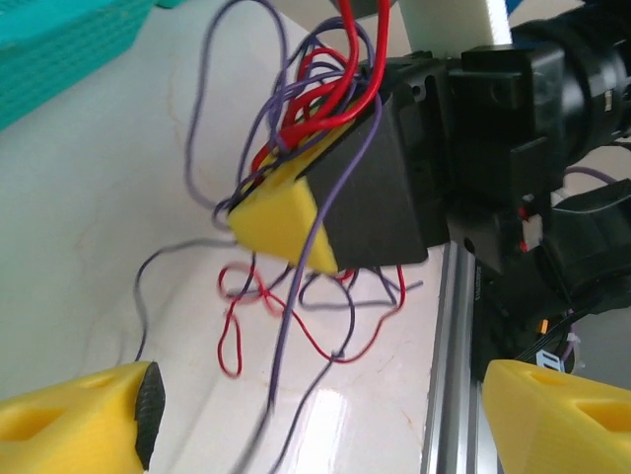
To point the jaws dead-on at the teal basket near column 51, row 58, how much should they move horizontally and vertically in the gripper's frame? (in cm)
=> It's 15.6 cm to the left and 6.8 cm up.
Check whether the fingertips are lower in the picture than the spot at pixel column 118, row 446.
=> No.
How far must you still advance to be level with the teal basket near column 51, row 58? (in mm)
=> 175 mm.
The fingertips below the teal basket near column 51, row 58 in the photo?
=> Yes.
